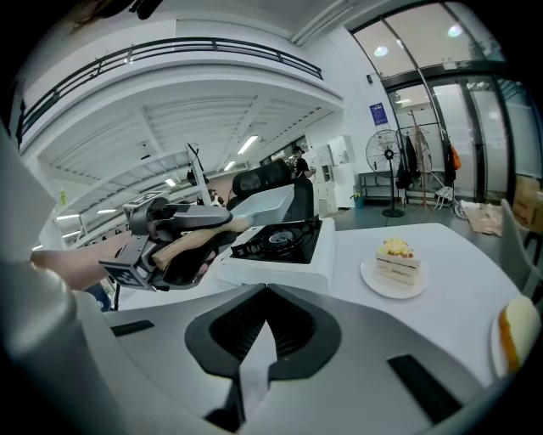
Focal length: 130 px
Prompt: Estimate the distance between the camera and the spot at pixel (x=232, y=269). In centimetres, please. A rough figure will do.
Response: 31 centimetres

Prompt: Estimate how far from the lens the spot at pixel (x=269, y=112) is. In centimetres, please. A rough figure will do.
Response: 246 centimetres

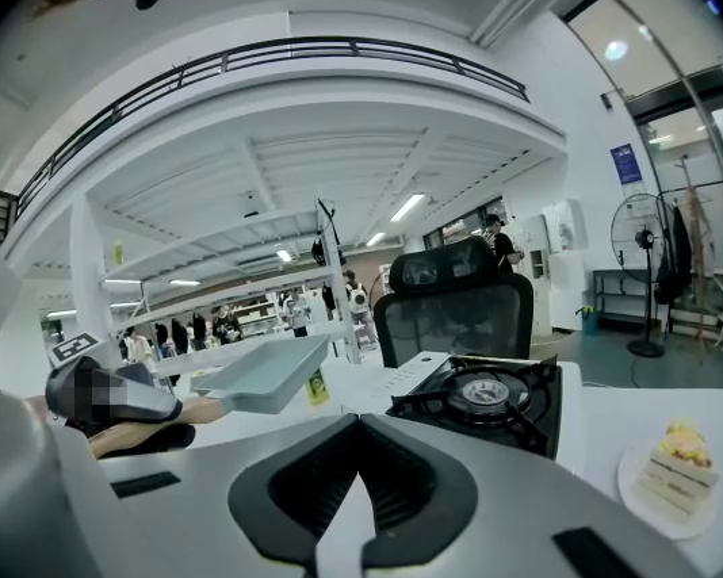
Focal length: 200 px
Prompt: Estimate the distance between the camera and the spot at pixel (x=528, y=420). In centimetres, please. A rough figure will do.
Response: 15 centimetres

Prompt: Estimate how far from the lens the spot at pixel (x=385, y=159) is. In centimetres, please. A rough figure will do.
Response: 256 centimetres

